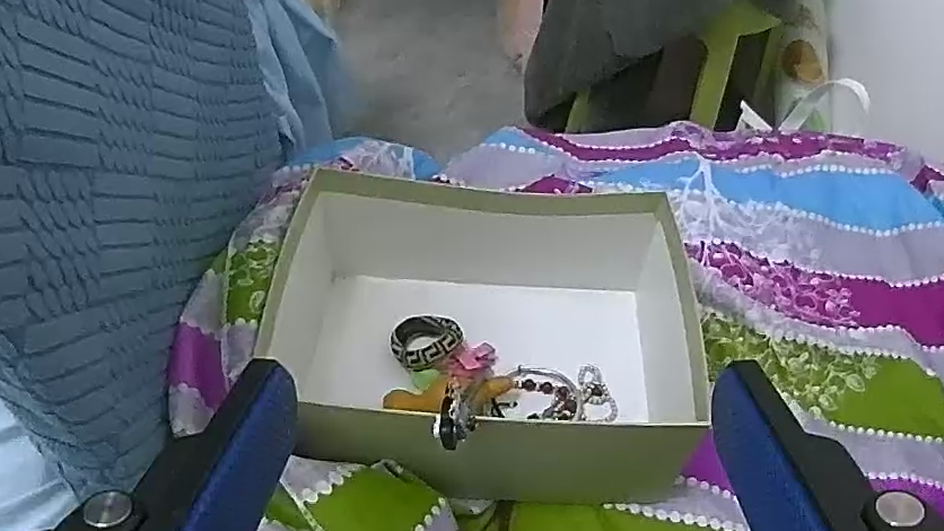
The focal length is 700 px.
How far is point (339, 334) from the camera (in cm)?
48.6
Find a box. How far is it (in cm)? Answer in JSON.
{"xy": [570, 283], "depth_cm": 52.5}
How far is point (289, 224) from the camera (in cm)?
42.3
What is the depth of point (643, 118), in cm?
115.5
